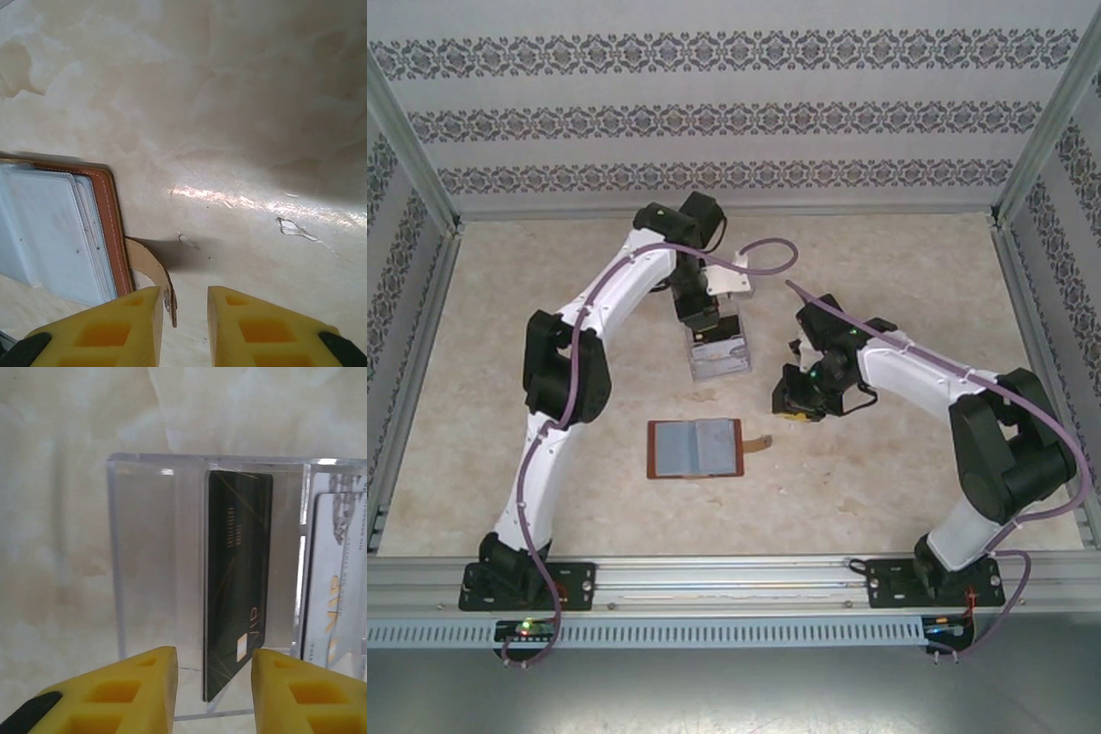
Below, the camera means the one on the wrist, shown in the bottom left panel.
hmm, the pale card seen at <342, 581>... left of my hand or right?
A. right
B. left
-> A. right
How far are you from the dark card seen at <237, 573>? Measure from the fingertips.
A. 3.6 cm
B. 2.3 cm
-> A. 3.6 cm
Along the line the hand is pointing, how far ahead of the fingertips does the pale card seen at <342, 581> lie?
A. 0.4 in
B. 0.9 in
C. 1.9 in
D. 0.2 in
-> C. 1.9 in
